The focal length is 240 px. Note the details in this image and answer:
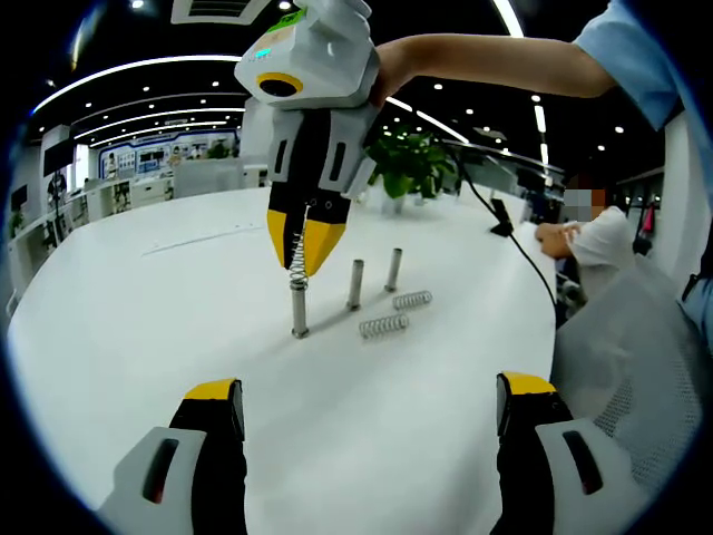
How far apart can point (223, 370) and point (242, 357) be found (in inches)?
0.91

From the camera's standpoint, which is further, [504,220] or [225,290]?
[504,220]

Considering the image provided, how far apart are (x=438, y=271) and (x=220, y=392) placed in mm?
379

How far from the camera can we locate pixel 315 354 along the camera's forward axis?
202 mm

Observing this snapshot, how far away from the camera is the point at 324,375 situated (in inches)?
7.22

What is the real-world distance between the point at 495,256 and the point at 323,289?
1.456 feet

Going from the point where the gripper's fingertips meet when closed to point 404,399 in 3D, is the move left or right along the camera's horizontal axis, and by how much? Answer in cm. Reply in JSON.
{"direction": "right", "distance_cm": 2.8}

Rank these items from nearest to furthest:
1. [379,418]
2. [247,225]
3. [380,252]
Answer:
1. [379,418]
2. [380,252]
3. [247,225]

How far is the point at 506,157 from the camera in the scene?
450.3cm

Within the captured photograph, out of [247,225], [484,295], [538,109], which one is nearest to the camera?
[484,295]

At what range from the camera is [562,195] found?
3.923 m

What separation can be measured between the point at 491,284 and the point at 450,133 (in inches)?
232.82

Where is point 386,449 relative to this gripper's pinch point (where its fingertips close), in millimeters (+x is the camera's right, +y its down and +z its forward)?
(10, 63, 12)

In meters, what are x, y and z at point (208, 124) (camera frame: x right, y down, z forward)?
(-4.216, -3.948, 4.381)

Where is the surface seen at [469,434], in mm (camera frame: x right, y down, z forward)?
(80, 126, 138)

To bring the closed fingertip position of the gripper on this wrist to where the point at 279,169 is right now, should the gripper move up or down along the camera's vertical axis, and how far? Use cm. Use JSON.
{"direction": "up", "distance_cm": 13.6}

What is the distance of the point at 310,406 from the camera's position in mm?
154

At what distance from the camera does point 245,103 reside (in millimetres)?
4009

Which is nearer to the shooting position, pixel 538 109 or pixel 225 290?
pixel 225 290

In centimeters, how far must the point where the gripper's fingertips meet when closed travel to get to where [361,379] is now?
7.7

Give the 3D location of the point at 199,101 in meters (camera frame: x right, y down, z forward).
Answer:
(-4.209, -4.295, 3.685)

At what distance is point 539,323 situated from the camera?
28.4cm

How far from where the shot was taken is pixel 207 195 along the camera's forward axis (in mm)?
790

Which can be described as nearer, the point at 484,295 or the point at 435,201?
the point at 484,295

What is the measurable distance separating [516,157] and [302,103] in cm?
618.2

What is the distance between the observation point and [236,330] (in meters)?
0.209

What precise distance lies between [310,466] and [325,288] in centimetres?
22.4
